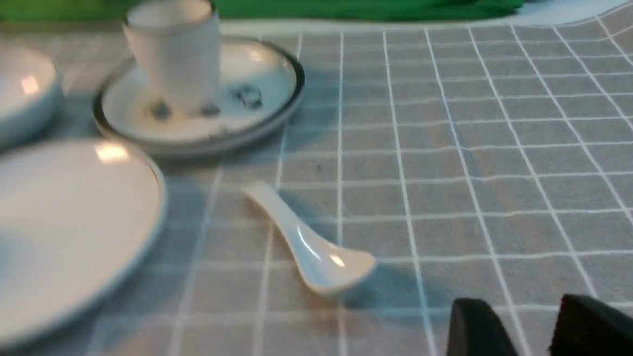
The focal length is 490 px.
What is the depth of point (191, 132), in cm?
43.3
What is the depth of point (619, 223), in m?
0.329
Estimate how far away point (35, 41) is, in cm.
59.2
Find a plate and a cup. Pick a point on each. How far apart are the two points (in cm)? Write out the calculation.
Plate: pixel (74, 195), depth ≈ 37.2 cm
Cup: pixel (171, 28), depth ≈ 38.5 cm
Offset in the image plane ≈ 14.7 cm
Depth offset = 38.5 − 37.2 = 1.3 cm
Distance = √(offset in the image plane² + depth offset²) = √(14.7² + 1.3²) = 14.8 cm
